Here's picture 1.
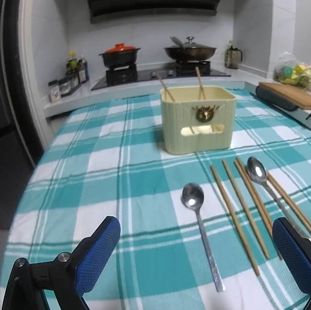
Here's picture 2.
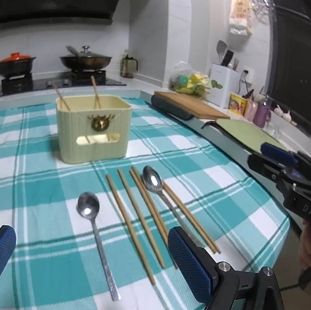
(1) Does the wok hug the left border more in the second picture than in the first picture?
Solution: yes
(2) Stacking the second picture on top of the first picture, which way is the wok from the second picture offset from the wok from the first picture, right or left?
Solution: left
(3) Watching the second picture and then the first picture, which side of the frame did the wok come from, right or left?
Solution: left
